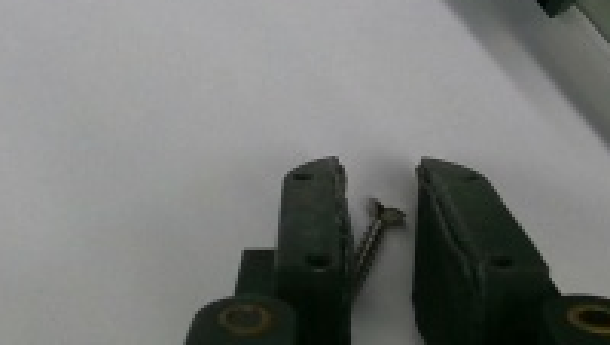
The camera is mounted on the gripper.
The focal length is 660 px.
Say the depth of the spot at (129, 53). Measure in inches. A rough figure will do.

Around 5 in.

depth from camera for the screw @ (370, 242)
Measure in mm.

Approximately 110 mm.

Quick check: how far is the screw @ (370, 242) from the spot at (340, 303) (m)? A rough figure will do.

Best guess: 0.04 m.

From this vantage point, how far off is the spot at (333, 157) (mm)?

That's 112 mm.

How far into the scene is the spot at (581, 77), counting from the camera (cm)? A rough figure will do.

The spot at (581, 77) sits about 11 cm away.

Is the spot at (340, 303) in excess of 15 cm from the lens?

no

